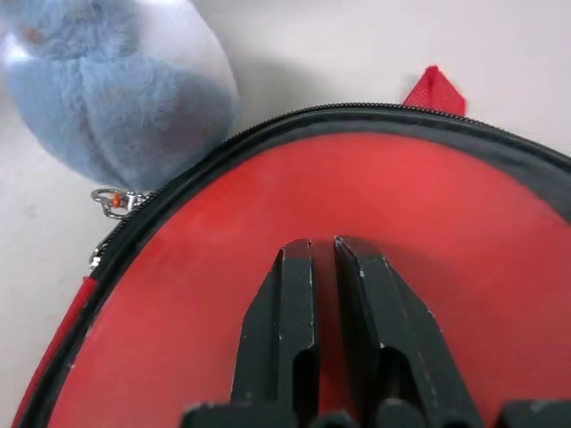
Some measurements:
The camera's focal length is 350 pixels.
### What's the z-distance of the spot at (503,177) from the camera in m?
Approximately 0.107 m.

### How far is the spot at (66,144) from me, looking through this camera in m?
Approximately 0.110 m.

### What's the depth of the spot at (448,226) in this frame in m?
Approximately 0.102 m.

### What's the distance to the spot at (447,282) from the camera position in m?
Approximately 0.095 m.

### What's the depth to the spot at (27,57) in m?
Approximately 0.096 m.

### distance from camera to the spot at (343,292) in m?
Approximately 0.086 m.

